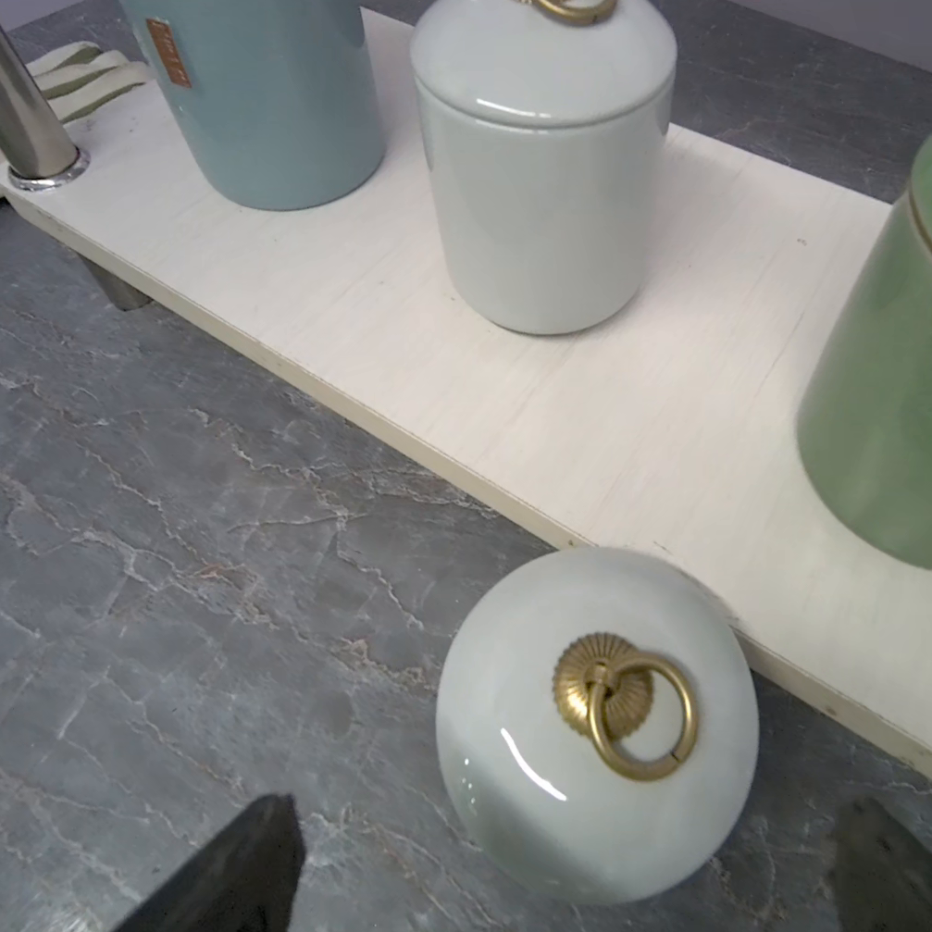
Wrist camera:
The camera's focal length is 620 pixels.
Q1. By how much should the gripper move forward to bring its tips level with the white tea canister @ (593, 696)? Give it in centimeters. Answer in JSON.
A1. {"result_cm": 3.5}

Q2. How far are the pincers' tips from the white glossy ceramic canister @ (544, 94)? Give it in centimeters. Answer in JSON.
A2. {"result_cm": 15.6}

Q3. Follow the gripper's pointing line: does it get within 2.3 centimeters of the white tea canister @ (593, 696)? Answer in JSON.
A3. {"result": true}

